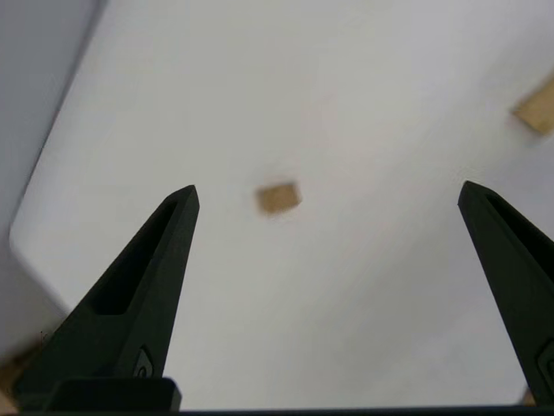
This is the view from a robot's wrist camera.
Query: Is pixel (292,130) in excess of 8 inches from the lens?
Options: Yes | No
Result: Yes
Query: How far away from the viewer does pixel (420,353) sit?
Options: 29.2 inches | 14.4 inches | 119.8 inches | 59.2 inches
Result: 14.4 inches
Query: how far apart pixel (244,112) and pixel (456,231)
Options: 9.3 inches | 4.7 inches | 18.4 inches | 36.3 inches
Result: 9.3 inches
